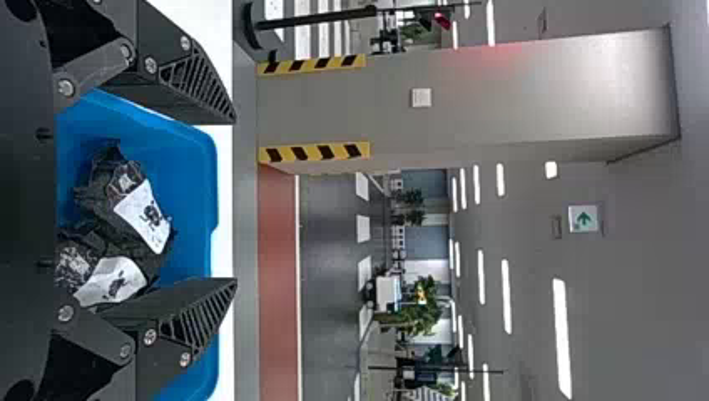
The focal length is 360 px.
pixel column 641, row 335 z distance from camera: 265.8 cm
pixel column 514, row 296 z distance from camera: 614.0 cm
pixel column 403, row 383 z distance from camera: 1065.0 cm
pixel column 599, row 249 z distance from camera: 320.7 cm
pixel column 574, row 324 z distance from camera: 377.7 cm
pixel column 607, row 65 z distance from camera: 228.2 cm
